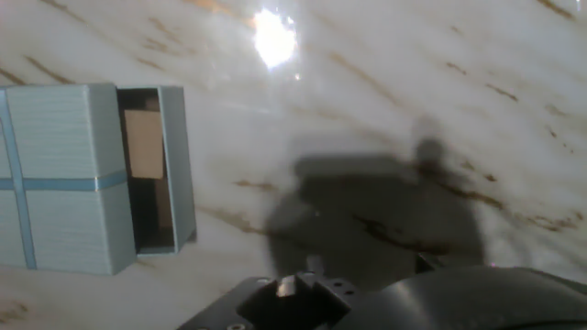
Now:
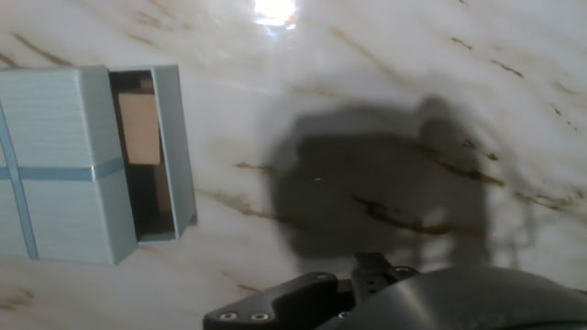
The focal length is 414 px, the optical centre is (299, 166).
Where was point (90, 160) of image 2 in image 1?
[94, 172]
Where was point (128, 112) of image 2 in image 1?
[133, 128]
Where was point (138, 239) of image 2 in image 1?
[137, 251]
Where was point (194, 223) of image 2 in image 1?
[194, 239]
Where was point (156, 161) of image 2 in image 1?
[159, 176]
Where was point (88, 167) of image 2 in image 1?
[92, 177]
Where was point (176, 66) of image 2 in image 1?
[181, 88]
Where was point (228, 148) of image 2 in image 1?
[230, 166]
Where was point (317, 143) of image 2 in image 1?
[317, 162]
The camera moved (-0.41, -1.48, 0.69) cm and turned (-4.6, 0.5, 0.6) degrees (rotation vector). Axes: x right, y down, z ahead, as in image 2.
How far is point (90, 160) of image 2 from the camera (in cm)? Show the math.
Match in image 1: (94, 172)
Lens distortion: small
With the camera's turn undone = (94, 172) rotated by (4.6, -0.5, -0.6) degrees = (89, 141)
Shift in y = 141 - 160 = -19 px
Pixels from centre = 141 - 166 = -25 px
Depth = (focal length * move down - pixels from centre * move ahead) / shift = (414 * (-1.48) - (-25) * 0.69) / (-19) = (-612.72 - (-17.25)) / (-19) = -595.47 / (-19) = 31.3 cm
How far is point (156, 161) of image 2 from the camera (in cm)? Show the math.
Match in image 1: (159, 176)
Lens distortion: small
With the camera's turn undone = (159, 176) rotated by (4.6, -0.5, -0.6) degrees = (155, 144)
Shift in y = 144 - 161 = -17 px
Pixels from centre = 144 - 166 = -22 px
Depth = (focal length * move down - pixels from centre * move ahead) / shift = (414 * (-1.48) - (-22) * 0.69) / (-17) = (-612.72 - (-15.18)) / (-17) = -597.54 / (-17) = 35.1 cm
